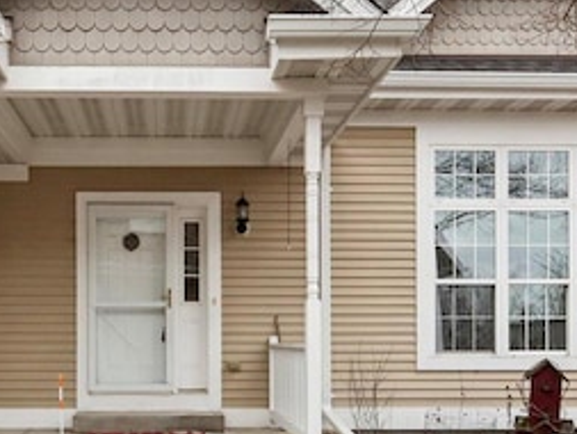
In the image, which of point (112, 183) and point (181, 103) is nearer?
point (181, 103)

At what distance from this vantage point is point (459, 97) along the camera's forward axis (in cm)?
820

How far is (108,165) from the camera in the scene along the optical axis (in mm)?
7967

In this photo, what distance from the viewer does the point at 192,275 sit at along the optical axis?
8186 millimetres

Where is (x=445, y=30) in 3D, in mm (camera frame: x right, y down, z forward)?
(1603, -1940, 8904)

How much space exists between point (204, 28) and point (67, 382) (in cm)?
388

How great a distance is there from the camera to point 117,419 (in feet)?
24.7

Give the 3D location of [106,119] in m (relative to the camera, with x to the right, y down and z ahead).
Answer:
(-1.67, -0.88, 7.25)

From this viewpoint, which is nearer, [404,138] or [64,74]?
[64,74]

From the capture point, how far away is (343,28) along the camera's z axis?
5.48 meters

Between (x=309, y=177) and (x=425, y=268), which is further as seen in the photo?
(x=425, y=268)

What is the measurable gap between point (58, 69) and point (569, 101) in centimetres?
511

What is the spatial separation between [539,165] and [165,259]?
390 cm

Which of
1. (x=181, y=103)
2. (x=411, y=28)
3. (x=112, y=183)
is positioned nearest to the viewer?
(x=411, y=28)

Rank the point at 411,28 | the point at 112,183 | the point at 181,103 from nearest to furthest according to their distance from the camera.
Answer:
the point at 411,28 → the point at 181,103 → the point at 112,183

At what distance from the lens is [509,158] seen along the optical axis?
8.64 meters

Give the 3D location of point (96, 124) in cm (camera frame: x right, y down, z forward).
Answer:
(-179, -86, 741)

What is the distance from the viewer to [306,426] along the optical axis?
6.01 m

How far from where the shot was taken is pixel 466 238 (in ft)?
28.1

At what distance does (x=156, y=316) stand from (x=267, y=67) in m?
3.23

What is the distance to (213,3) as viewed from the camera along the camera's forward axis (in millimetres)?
6010

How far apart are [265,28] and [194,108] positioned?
1250 millimetres

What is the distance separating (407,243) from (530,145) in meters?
1.58
